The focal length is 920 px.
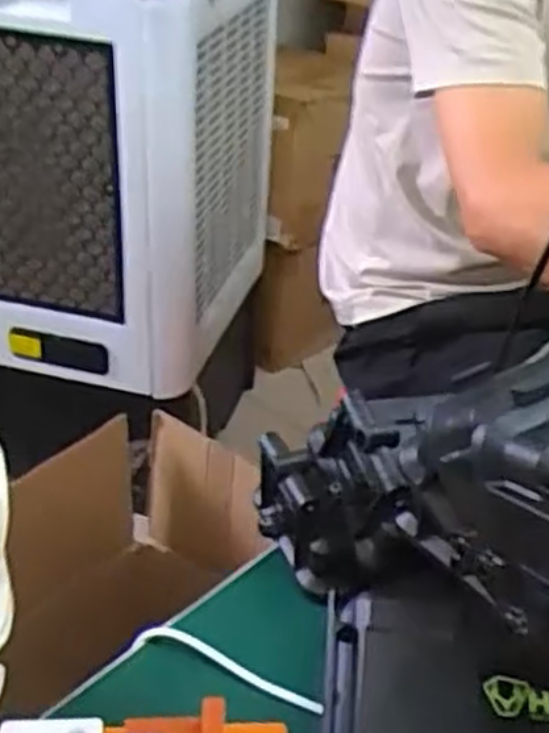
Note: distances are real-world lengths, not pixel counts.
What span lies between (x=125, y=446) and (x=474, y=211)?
54.9cm

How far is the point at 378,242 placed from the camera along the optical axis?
1010 millimetres

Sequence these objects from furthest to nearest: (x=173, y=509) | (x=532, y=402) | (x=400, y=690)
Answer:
(x=173, y=509) > (x=400, y=690) > (x=532, y=402)

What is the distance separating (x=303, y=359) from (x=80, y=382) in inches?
27.16

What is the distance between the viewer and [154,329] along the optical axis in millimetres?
1414

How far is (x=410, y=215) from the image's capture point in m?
0.987

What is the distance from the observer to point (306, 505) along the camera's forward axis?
1.568ft

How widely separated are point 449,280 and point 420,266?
36 mm

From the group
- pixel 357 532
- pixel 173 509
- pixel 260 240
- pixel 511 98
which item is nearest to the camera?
pixel 357 532

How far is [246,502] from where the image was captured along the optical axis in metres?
1.037

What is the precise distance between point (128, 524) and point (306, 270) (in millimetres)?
933

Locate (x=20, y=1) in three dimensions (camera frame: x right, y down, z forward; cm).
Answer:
(-31.5, -45.2, 112.7)

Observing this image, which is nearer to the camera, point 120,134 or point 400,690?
point 400,690

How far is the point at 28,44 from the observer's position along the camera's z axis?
1182mm

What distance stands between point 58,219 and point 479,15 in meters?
0.759

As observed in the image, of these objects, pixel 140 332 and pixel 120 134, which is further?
pixel 140 332

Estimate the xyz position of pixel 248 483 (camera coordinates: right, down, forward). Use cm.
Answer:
(-2.9, 12.9, 102.6)

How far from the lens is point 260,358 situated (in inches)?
80.31

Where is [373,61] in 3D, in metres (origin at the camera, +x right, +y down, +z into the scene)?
(0.104, -0.323, 0.953)

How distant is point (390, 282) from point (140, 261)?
50.1 cm

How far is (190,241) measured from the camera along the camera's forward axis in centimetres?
140.9

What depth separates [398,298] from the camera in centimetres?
96.9

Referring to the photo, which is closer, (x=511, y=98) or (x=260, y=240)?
(x=511, y=98)
